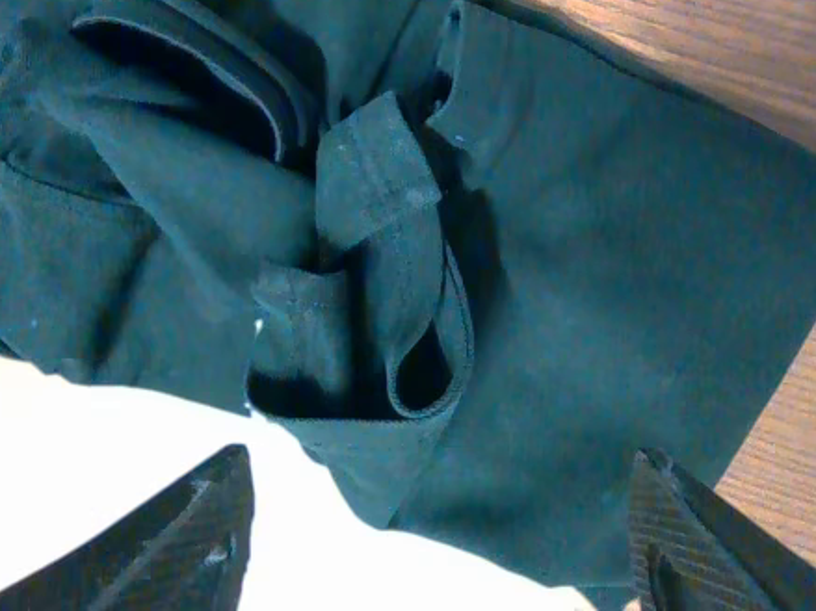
Input: how do i move the hand so it points straight at the black fabric near (318,194), left/right and up/down
Use cm. Answer in JSON. Count right and up as positive.
Output: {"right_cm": -4.3, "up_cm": 1.1}
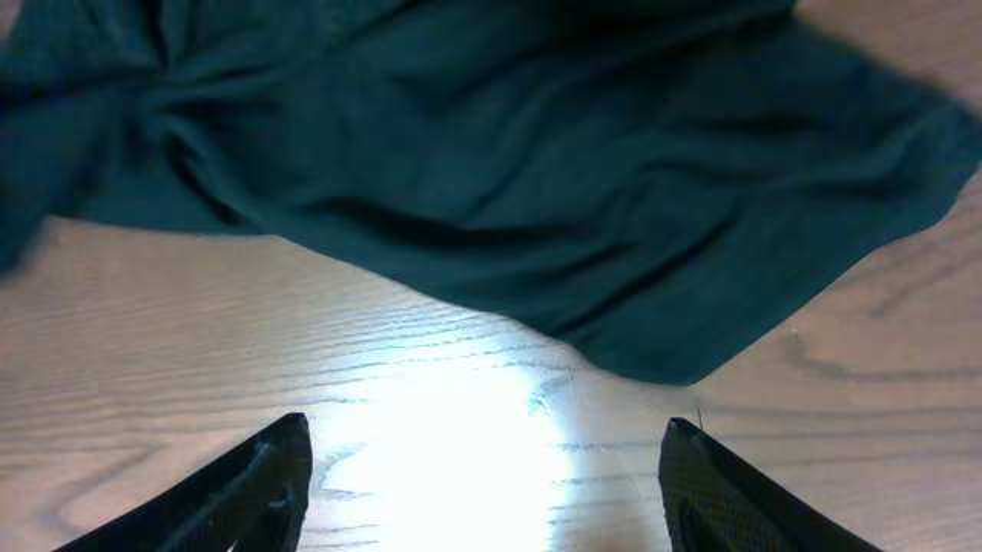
Input: how do i move the hand so it points straight at the black fabric near (619,169), left/right and up/down
Use cm. Answer in JSON. Count right and up as positive.
Output: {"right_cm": 7.5, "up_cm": 0.7}
